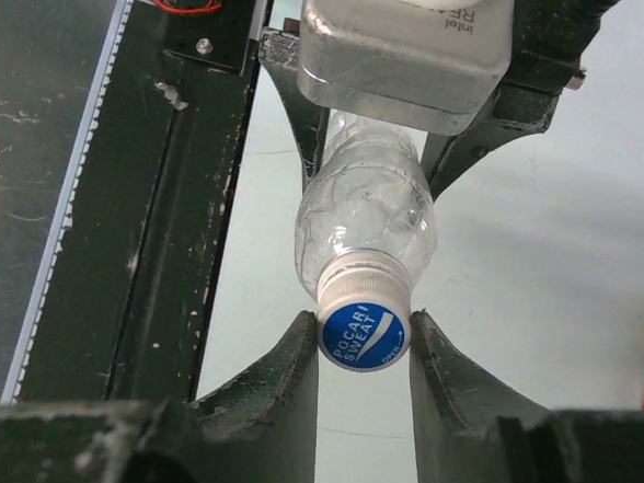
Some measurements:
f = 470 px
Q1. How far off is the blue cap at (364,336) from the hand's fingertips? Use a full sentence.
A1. The distance from the fingertips to the blue cap at (364,336) is 13 mm.

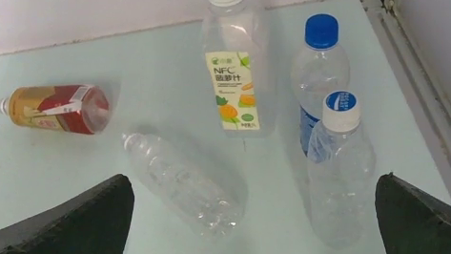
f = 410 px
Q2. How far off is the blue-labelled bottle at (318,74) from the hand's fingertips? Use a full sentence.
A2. The distance from the fingertips to the blue-labelled bottle at (318,74) is 253 mm.

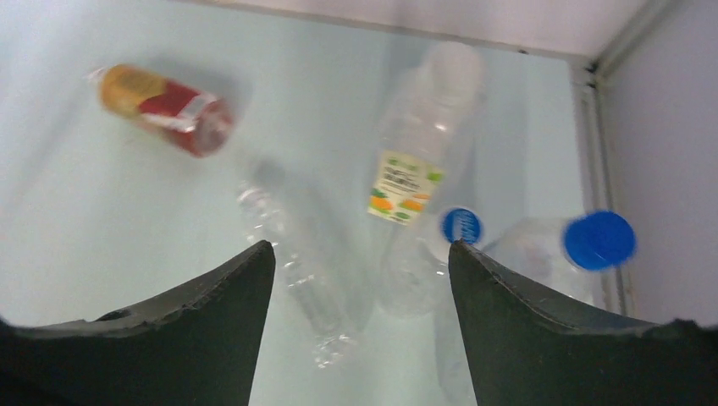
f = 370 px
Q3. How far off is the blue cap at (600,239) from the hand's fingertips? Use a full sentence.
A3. The distance from the fingertips to the blue cap at (600,239) is 130 mm.

